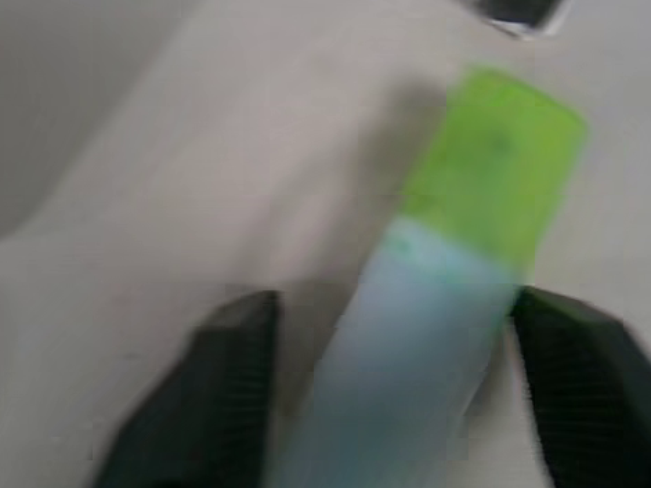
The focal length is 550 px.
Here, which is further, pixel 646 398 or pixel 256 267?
pixel 256 267

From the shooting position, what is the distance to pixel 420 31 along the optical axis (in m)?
0.13

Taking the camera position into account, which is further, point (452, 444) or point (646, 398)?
point (452, 444)

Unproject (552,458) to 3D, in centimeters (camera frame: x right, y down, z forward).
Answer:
(3.5, 3.3, 8.1)

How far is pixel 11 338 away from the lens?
0.345ft

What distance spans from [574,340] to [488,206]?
0.094ft

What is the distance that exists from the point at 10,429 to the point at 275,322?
0.05 metres

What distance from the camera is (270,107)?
0.12m

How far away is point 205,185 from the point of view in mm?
117

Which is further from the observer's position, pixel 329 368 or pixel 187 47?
pixel 187 47

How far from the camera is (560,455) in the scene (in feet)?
0.26

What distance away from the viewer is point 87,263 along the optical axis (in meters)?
0.11

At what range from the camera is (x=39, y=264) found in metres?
0.11

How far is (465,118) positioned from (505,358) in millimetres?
47

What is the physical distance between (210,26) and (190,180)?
4.0 cm

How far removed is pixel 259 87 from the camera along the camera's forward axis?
12.5 centimetres

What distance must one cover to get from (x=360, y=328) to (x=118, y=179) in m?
0.06

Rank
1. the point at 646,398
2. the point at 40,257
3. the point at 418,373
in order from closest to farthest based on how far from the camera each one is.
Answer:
the point at 646,398, the point at 418,373, the point at 40,257

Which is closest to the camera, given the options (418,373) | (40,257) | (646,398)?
(646,398)

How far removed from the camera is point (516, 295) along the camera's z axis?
98 millimetres

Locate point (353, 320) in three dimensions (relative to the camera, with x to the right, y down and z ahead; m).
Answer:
(0.005, 0.013, 0.092)

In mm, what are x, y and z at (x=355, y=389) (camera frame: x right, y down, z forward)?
(5, 24, 88)

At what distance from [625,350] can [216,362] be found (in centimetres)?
5.5
